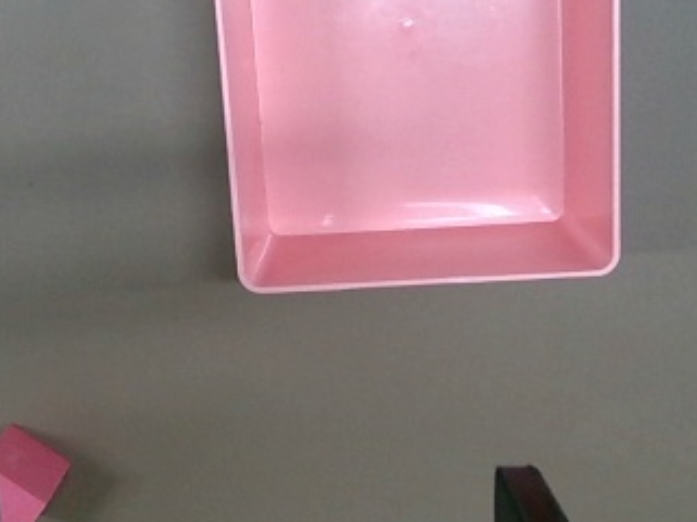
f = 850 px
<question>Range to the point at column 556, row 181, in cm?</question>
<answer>Maybe 62.2 cm.</answer>
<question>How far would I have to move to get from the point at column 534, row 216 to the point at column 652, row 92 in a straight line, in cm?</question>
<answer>roughly 12.1 cm</answer>
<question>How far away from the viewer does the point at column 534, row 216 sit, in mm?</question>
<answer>About 630 mm.</answer>
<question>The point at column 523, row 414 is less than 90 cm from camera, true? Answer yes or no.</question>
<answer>Yes</answer>
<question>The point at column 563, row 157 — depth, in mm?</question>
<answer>615 mm.</answer>
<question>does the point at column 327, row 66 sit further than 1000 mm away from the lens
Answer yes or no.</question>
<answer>No</answer>
